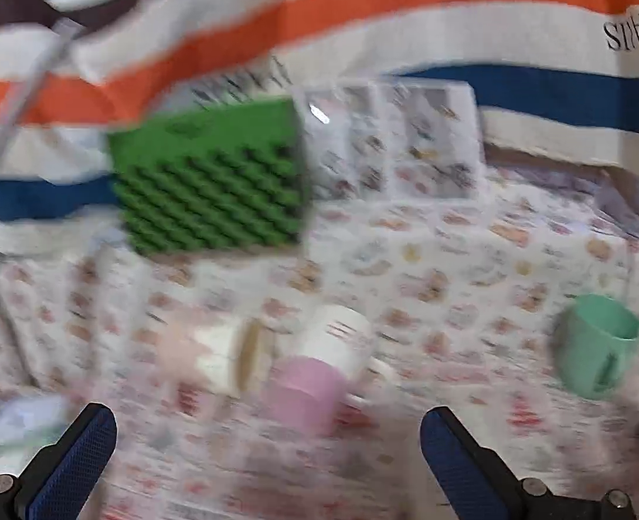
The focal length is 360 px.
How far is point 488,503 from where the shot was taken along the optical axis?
63 millimetres

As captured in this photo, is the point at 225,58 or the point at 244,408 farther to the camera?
the point at 225,58

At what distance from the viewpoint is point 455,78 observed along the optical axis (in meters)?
0.40

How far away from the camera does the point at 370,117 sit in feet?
1.35

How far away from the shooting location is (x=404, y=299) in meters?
0.37

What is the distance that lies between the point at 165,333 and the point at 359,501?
9.26 inches

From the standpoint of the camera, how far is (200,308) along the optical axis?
0.38 metres

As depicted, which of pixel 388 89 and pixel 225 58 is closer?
pixel 225 58

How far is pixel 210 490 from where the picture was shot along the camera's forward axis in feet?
0.77

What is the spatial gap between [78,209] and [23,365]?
0.29 m

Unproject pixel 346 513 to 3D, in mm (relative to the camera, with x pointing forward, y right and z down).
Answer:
(218, 27, 183)

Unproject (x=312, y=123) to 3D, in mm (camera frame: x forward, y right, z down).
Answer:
(413, -4, -164)

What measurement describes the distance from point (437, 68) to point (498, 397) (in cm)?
38.8

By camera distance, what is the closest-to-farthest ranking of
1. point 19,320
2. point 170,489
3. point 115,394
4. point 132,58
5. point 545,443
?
point 170,489
point 545,443
point 132,58
point 115,394
point 19,320

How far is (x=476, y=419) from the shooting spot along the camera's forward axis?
0.976ft

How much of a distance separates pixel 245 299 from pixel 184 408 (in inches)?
5.19

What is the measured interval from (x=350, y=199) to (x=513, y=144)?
22.4cm

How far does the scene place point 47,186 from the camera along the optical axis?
0.34m

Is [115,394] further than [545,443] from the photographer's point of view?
Yes

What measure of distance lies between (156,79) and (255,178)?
17.6 centimetres

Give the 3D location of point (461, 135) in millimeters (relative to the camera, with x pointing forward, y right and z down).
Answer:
(415, 182, -159)

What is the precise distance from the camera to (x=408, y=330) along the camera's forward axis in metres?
0.39

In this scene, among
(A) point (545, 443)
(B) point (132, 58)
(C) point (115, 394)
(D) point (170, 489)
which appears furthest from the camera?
(C) point (115, 394)
